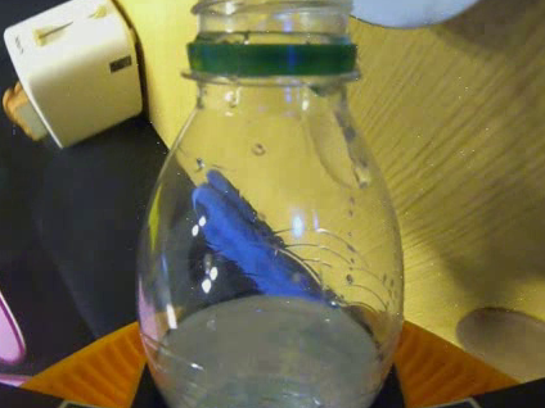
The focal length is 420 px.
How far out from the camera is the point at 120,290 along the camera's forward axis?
0.453m

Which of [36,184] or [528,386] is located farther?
[36,184]

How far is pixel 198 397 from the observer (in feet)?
0.277

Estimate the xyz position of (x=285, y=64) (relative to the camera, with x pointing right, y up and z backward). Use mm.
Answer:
(3, 30, -73)

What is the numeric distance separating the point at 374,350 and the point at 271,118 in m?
0.063

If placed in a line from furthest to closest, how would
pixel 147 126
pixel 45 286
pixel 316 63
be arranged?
pixel 147 126, pixel 45 286, pixel 316 63

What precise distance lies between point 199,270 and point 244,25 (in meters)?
0.057

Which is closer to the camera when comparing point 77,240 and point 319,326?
point 319,326

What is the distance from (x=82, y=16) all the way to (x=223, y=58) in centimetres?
43.1

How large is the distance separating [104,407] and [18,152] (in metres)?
0.549

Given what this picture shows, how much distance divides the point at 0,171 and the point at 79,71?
208 millimetres

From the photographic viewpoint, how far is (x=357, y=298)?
8.5cm

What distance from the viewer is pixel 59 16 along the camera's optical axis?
373mm

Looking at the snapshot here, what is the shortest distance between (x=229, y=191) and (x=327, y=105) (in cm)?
2.8

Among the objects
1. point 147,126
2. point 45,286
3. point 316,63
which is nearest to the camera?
point 316,63

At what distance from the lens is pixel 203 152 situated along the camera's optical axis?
0.080 meters

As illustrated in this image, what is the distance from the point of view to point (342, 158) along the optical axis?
83 millimetres

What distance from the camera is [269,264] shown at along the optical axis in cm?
8.0

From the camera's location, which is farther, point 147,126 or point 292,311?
point 147,126

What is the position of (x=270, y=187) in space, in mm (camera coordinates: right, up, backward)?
(0, 3, -78)

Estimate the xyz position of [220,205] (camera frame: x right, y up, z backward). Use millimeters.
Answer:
(-10, -1, -79)

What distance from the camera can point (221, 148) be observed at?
0.258 ft

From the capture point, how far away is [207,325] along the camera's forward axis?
84mm
